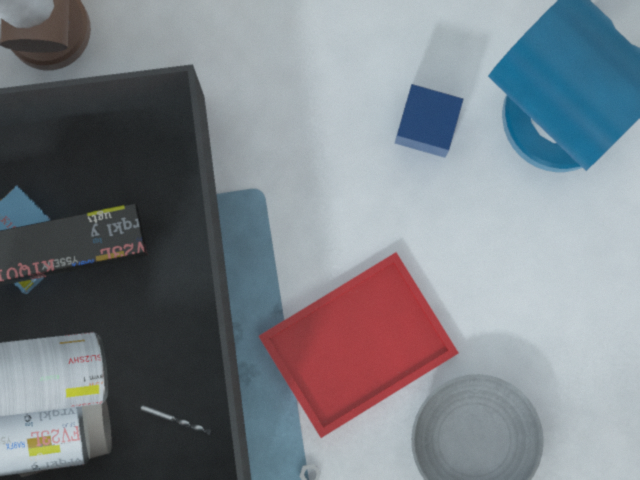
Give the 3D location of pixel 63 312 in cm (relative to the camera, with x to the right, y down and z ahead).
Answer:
(-25.8, 7.3, 175.2)

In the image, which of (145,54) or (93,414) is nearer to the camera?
(93,414)

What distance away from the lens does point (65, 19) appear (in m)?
1.683

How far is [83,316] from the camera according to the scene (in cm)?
175.2

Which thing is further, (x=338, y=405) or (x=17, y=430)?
(x=338, y=405)

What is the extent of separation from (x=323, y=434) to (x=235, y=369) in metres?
0.117

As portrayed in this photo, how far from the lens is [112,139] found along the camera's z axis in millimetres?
1768

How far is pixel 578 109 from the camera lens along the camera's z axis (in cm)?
118.9

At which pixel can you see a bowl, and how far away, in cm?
(477, 432), 174.3 cm

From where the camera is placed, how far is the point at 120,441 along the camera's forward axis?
1741 millimetres

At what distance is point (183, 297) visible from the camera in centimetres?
175.4

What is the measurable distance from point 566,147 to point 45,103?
63.7cm

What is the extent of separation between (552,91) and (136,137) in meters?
0.673

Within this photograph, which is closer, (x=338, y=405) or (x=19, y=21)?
(x=19, y=21)

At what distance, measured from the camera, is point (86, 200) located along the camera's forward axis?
1763 mm

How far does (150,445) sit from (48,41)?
1.353ft

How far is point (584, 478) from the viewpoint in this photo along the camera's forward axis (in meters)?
1.743

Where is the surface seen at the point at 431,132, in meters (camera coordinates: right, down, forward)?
(0.110, -0.106, 1.720)
